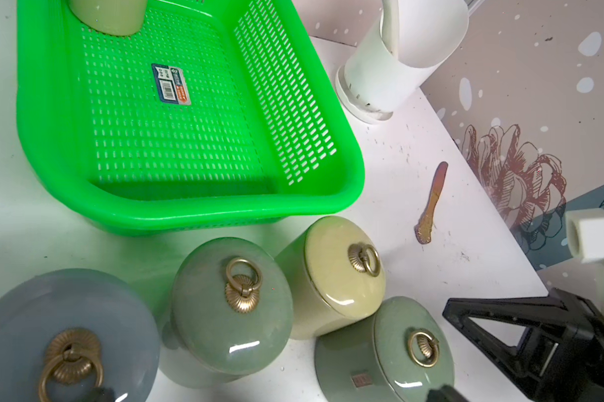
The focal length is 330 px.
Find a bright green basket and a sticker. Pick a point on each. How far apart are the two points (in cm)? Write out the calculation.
Bright green basket: pixel (250, 156), depth ≈ 38.1 cm
Sticker: pixel (167, 76), depth ≈ 37.8 cm
Difference across the image ≈ 12.6 cm
Depth difference = 38.1 - 37.8 = 0.3 cm
Straight-line distance = √(difference across the image² + depth difference²) = √(12.6² + 0.3²) = 12.6 cm
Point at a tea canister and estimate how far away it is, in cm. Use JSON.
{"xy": [66, 337], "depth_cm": 14.6}
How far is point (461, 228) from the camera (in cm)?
53.8
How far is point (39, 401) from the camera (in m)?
0.133
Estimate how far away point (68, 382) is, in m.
0.140
